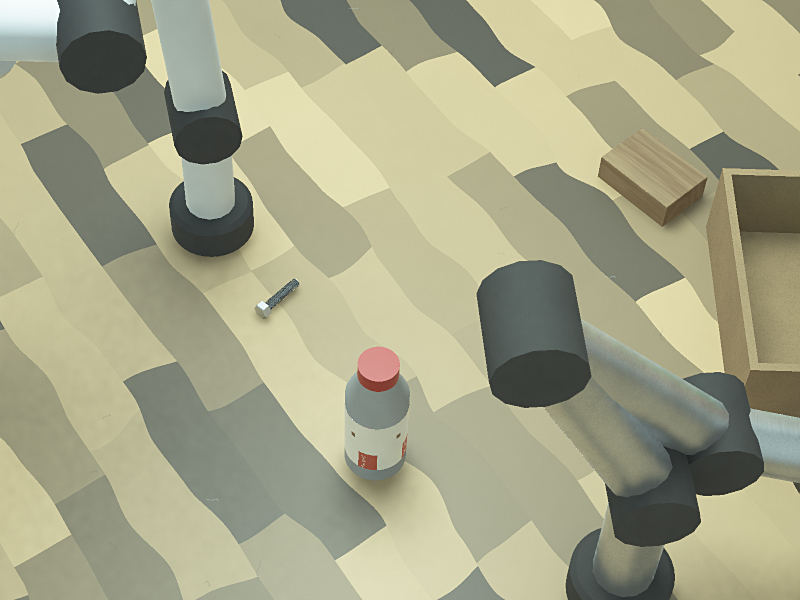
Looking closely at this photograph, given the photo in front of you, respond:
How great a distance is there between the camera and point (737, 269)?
1.282 m

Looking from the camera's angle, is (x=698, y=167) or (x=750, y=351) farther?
(x=698, y=167)

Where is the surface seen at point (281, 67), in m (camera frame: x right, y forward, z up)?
(-0.108, 1.503, 0.212)

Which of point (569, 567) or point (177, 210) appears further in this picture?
point (177, 210)

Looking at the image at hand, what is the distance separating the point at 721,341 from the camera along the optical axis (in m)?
1.329

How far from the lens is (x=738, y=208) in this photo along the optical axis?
1.376m

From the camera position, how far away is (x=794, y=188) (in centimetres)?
135.5

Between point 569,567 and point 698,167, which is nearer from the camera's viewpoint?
point 569,567

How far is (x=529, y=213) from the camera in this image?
1408mm

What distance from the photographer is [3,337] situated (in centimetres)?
131.2

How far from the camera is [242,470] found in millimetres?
1245

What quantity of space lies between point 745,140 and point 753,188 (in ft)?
0.407

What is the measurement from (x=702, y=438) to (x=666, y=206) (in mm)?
373

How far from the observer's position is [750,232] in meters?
1.399

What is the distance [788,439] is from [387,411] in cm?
28.0

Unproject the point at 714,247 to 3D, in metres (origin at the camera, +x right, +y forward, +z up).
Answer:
(0.261, 1.368, 0.044)

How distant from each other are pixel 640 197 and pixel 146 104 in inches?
17.49

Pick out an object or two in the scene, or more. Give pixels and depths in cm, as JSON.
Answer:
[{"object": "bolt", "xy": [275, 299], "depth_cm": 133.2}]
